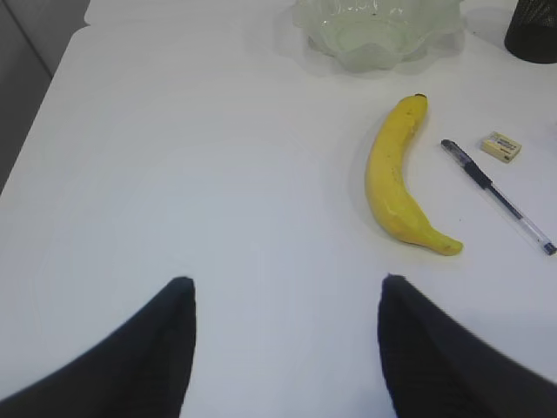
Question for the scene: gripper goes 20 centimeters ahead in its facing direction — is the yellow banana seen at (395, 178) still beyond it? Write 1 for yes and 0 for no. 1
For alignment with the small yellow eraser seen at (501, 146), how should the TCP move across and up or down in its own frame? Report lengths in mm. right 221 millimeters, then down 39 millimeters
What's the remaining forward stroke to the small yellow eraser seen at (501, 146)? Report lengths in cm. about 32.6 centimeters
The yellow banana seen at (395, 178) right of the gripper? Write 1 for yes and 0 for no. 1
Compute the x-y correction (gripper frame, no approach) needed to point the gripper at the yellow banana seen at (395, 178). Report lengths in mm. right 102 millimeters, then down 54 millimeters
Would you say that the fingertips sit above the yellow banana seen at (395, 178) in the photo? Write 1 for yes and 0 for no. 0
